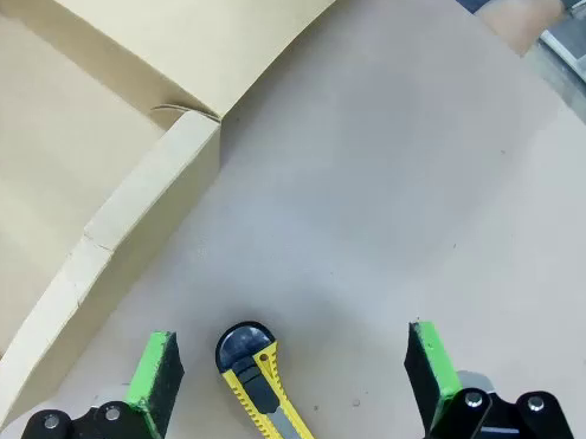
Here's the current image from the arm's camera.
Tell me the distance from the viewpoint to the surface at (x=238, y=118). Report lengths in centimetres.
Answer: 26.7
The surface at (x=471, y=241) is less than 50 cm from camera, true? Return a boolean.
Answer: true
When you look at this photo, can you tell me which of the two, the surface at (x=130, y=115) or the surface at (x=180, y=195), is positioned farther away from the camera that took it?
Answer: surface at (x=130, y=115)
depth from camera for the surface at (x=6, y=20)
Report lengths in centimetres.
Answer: 24.6
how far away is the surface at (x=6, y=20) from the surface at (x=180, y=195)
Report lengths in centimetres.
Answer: 21.6
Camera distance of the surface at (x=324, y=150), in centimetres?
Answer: 27.3
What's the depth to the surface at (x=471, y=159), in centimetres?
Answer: 29.1
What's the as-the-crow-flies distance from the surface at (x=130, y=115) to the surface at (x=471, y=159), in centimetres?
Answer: 23.8
